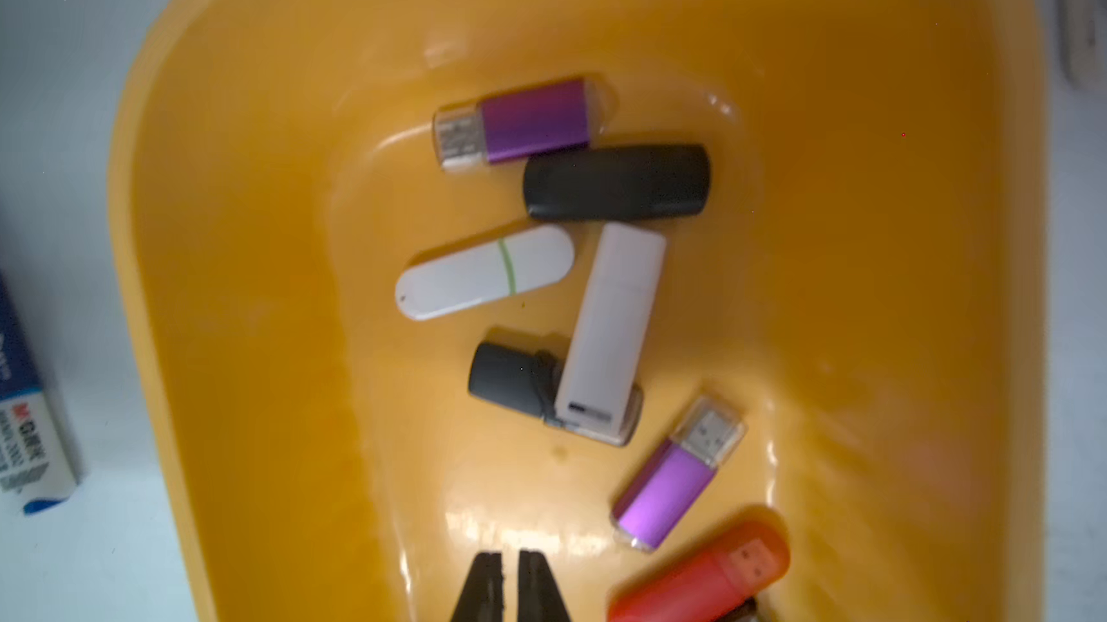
What's the real length of the purple drive at (661, 494), longest dimension?

5.3 cm

